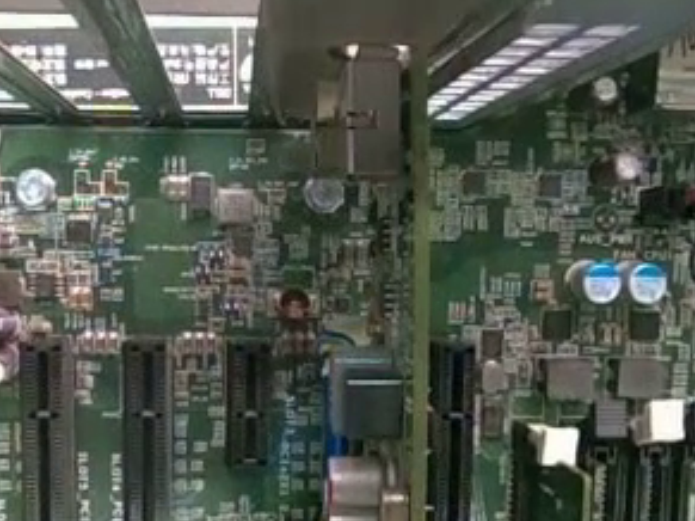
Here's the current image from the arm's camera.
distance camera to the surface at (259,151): 19.2 cm.
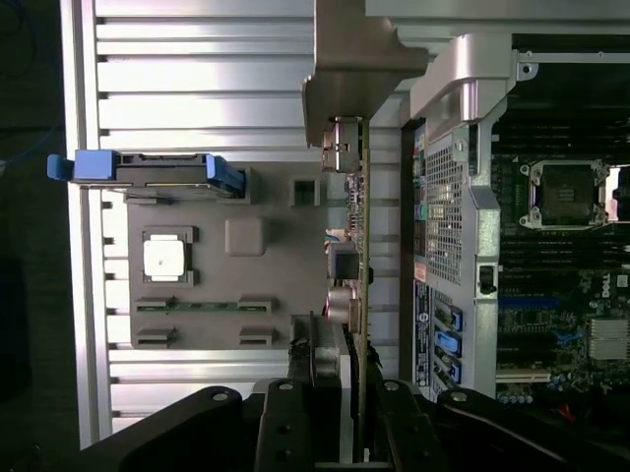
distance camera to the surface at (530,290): 42.0 cm.
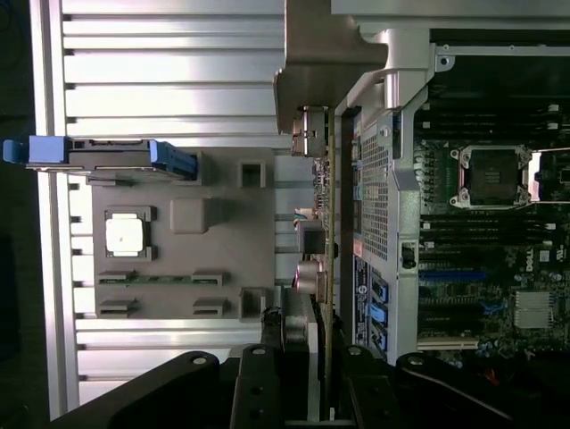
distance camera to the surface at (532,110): 40.6 cm.
